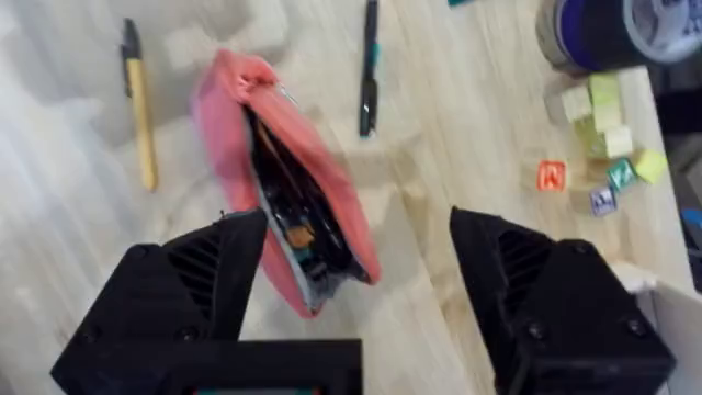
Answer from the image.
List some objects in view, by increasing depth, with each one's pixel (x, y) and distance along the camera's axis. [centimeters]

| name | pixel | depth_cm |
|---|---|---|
| pink pencil case | [262, 153] | 31.4 |
| yellow pen | [131, 48] | 34.0 |
| black pen | [369, 86] | 38.2 |
| yellow-green block | [603, 88] | 40.5 |
| yellow-green block | [649, 165] | 42.7 |

